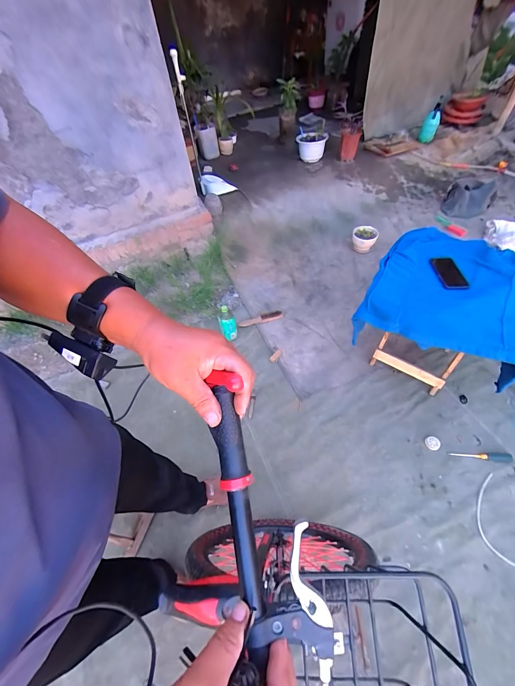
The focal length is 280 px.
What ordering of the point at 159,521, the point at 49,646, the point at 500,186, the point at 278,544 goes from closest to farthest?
the point at 49,646, the point at 278,544, the point at 159,521, the point at 500,186

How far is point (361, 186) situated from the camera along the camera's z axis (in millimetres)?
2011

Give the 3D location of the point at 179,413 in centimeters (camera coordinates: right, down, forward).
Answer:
(-37.4, 34.3, 132.9)

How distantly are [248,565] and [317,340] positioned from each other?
4.153 feet

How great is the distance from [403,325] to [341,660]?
992 millimetres

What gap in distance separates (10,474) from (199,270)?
1845 millimetres

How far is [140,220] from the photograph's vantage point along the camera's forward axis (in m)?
1.81

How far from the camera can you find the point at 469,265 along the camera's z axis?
0.93 m

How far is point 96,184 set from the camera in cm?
159.7

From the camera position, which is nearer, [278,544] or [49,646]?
[49,646]

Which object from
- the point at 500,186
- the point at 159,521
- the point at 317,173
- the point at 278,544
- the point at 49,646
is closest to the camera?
the point at 49,646

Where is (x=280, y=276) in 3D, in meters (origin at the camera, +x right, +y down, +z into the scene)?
(0.152, -0.436, 1.814)

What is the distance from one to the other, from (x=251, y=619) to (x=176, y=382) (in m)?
0.22

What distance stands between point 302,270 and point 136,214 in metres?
1.15

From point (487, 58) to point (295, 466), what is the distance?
2.48m

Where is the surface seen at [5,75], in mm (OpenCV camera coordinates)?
(-1104, -1171, 1206)

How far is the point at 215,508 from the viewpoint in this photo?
1033mm

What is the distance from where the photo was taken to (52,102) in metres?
1.32

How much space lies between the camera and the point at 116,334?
0.30m

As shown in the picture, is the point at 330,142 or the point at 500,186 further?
the point at 330,142

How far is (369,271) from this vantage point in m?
1.67

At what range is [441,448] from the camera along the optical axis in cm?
107.9

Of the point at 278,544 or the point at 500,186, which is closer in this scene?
the point at 278,544
